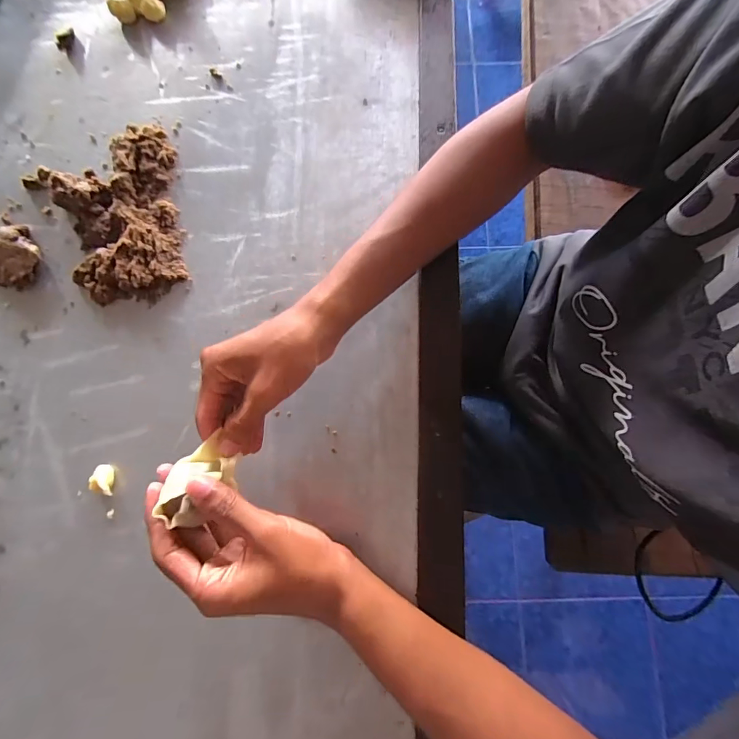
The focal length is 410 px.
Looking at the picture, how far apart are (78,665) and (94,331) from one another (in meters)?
0.266

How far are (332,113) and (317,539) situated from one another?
385mm

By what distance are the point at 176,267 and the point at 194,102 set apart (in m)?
0.172

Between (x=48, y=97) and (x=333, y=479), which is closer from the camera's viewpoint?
(x=333, y=479)

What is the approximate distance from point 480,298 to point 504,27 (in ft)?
4.237

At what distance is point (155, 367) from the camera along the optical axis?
364mm

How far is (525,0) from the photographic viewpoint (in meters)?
0.720

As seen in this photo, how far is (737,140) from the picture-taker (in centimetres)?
19.8

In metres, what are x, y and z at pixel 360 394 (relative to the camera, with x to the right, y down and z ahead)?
(-0.007, 0.021, 0.357)

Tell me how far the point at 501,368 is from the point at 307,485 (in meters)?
0.246

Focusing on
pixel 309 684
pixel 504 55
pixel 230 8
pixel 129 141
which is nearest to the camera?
pixel 309 684

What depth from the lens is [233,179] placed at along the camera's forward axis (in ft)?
1.280

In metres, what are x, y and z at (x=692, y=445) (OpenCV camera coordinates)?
(0.202, 0.047, 0.252)

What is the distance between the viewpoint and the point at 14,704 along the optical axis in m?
0.329

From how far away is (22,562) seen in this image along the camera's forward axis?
34.0 cm

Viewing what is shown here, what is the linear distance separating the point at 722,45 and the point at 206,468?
36.8cm

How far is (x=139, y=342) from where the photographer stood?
1.213 feet

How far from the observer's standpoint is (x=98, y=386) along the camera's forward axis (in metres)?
0.360

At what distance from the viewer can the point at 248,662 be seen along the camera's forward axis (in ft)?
1.077

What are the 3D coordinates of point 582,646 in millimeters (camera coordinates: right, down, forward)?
(502, 647, 974)

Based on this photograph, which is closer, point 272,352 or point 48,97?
point 272,352

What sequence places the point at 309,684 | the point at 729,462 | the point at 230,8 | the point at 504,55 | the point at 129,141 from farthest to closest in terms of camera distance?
the point at 504,55, the point at 230,8, the point at 129,141, the point at 309,684, the point at 729,462
